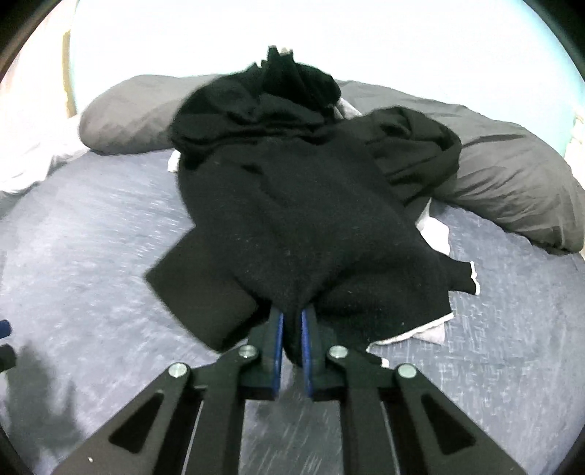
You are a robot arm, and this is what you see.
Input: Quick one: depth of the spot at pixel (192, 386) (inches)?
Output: 2.5 in.
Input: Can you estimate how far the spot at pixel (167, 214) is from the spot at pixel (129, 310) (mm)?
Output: 163 mm.
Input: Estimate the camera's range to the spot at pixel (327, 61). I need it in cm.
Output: 48.7 cm.
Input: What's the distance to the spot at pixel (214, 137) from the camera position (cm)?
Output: 23.5 cm.
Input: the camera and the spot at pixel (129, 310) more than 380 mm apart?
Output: No.
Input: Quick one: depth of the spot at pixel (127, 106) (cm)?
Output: 42.5 cm.
